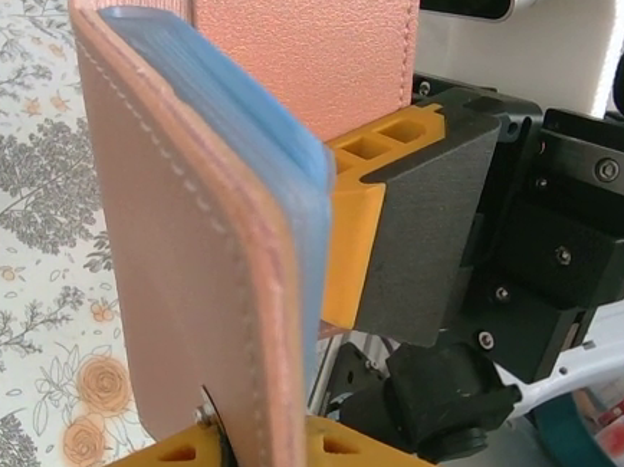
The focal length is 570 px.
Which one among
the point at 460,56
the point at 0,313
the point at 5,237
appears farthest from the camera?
the point at 5,237

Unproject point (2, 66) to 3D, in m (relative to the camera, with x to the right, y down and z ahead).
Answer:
(-0.249, -0.135, 0.430)

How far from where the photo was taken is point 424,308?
0.145 metres

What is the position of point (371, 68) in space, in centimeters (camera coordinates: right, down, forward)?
(1.4, -4.0, 13.9)

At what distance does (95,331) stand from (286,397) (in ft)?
1.105

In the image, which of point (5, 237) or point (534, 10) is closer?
point (534, 10)

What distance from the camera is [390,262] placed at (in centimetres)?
13.1

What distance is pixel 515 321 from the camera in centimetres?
15.7

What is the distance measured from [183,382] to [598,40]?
0.430 feet

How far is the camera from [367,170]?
0.125 m

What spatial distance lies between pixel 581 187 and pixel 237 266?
118 millimetres

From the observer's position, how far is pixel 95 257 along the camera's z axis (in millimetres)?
399

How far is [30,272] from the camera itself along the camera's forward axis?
0.351 m

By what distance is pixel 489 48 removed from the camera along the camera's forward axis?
6.70 inches

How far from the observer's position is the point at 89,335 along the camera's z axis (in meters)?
0.360

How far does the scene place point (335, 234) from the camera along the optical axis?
0.120m

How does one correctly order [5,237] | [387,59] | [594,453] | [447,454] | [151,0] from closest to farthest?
[151,0], [387,59], [5,237], [447,454], [594,453]

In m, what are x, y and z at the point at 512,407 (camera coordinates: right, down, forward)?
(0.137, 0.120, 0.405)

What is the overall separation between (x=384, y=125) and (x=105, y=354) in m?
0.290

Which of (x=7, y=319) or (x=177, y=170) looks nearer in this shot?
(x=177, y=170)

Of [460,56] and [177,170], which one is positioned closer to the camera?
[177,170]

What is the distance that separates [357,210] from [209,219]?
57mm

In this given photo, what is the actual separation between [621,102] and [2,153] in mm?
374
